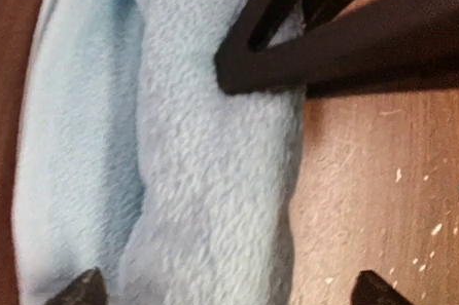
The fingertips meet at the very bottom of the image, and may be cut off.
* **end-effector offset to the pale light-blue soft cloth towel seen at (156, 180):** 19 mm left, 34 mm up, 10 mm forward
